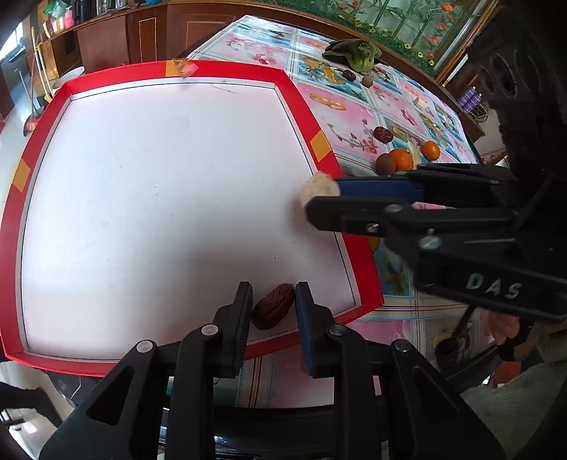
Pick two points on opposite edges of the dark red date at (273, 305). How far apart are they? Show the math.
Physical span ≈ 1.6 cm
Opposite edges: (264, 296), (284, 316)
Span in the image = √((284 − 264)² + (316 − 296)²) = 28 px
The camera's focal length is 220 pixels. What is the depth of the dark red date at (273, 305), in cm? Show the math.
Depth = focal length × physical span / span in the image = 220 × 1.6 / 28 = 12.6 cm
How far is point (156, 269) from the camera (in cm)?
11.5
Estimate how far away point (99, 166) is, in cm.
12.3
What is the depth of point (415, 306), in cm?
16.4
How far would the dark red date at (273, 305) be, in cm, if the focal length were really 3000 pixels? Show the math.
Depth = focal length × physical span / span in the image = 3000 × 1.6 / 28 = 171.4 cm
